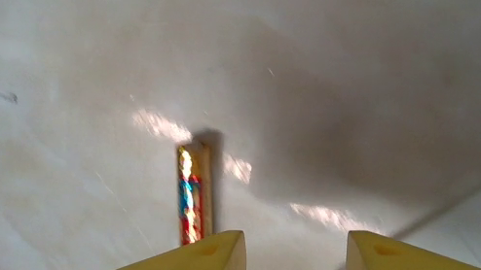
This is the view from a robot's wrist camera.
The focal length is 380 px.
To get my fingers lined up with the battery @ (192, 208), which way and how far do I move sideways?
3.1 centimetres left

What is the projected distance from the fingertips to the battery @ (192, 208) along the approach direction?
roughly 2.0 centimetres

